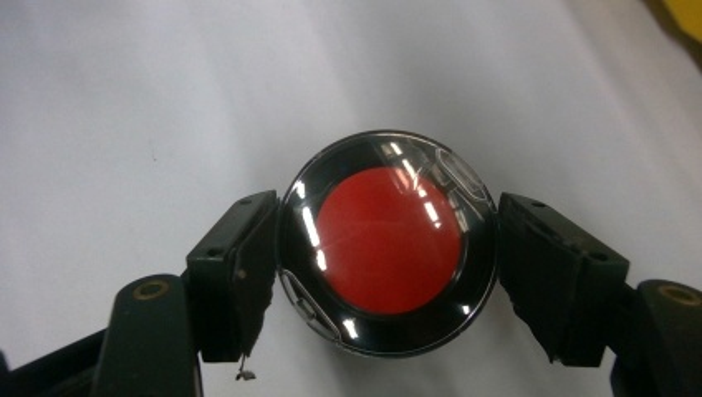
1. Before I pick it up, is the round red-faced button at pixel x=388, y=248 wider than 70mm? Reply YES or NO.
NO
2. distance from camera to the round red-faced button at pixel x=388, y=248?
3.2in
